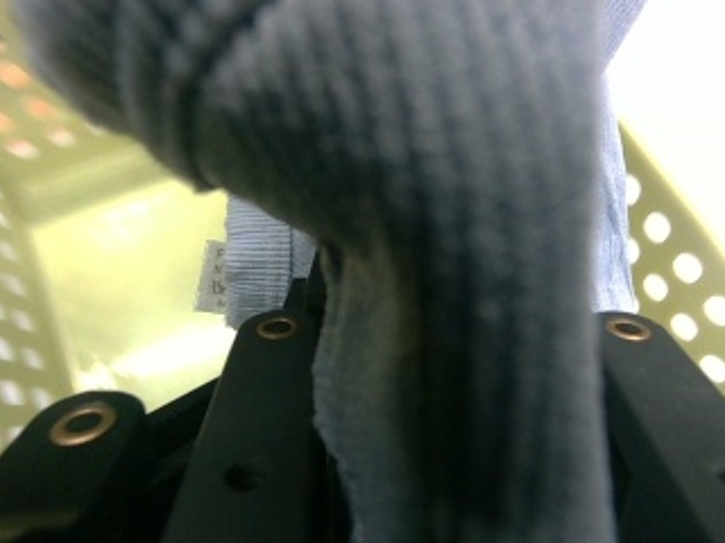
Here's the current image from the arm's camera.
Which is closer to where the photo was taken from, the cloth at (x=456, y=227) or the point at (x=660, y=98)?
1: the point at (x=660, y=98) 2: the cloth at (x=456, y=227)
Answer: 2
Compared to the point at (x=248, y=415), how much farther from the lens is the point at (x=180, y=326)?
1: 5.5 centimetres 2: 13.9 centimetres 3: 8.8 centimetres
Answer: 2
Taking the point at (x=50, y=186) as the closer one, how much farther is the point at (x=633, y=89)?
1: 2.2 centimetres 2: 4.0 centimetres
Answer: 2
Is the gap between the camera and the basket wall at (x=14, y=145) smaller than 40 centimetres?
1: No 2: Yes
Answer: 2
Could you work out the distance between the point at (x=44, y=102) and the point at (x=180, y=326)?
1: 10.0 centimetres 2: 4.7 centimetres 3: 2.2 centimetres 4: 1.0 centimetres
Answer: 1
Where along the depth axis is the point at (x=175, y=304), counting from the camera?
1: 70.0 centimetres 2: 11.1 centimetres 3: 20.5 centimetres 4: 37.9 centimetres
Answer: 3
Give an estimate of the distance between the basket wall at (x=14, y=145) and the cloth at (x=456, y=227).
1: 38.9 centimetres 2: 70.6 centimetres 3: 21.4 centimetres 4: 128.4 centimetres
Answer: 3
